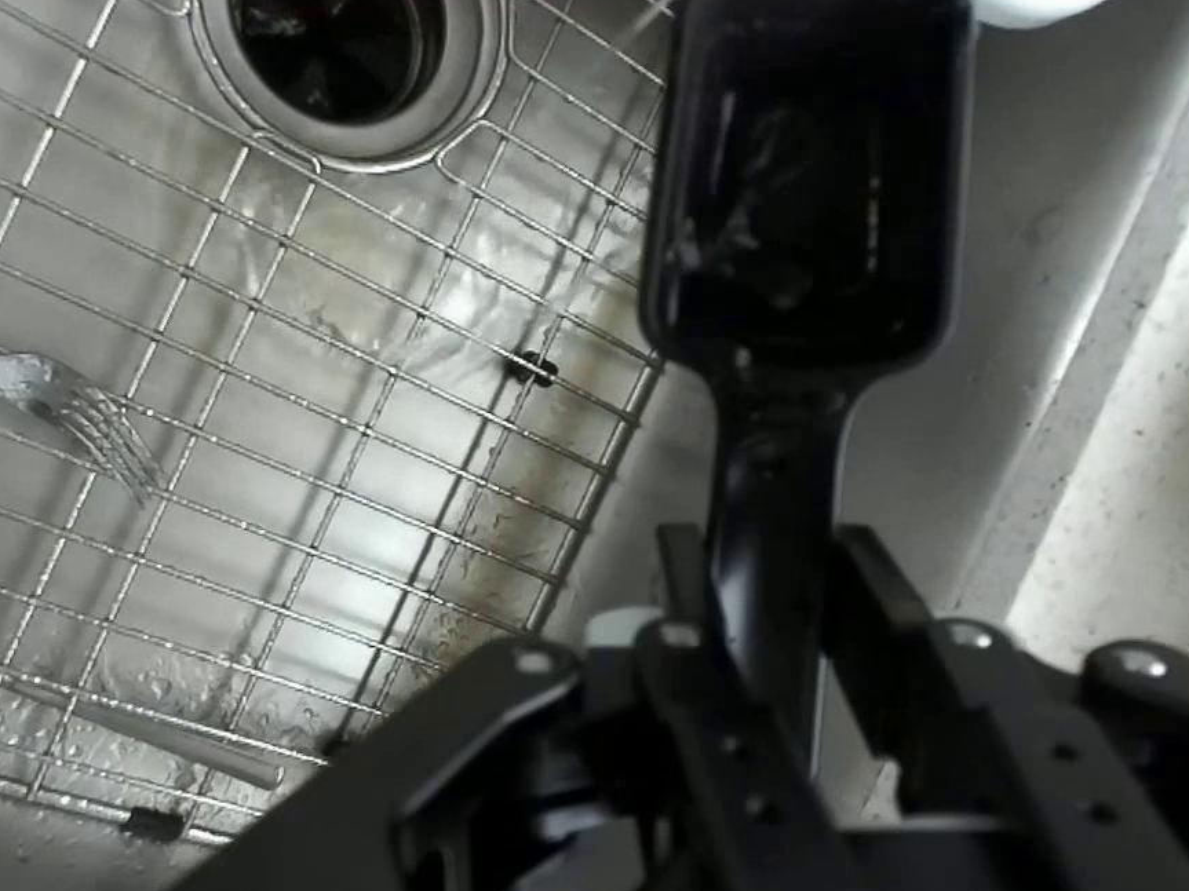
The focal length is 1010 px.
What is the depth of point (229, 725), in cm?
42.1
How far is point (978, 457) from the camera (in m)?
0.30
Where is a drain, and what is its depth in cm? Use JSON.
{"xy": [353, 65], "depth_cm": 42.8}
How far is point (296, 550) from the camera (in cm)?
42.3
